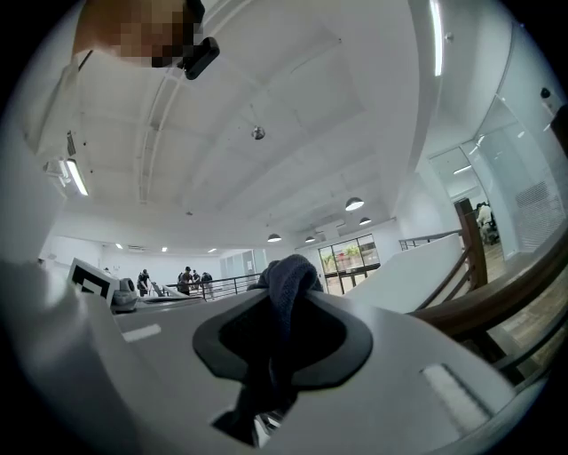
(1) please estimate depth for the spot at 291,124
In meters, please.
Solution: 2.309 meters
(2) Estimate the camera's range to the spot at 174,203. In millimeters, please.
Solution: 3555 millimeters
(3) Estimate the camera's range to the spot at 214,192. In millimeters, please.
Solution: 3735 millimeters
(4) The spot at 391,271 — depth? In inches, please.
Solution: 48.4 inches
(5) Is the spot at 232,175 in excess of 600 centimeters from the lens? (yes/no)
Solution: no
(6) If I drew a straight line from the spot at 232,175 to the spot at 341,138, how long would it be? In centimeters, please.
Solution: 291.3 centimeters
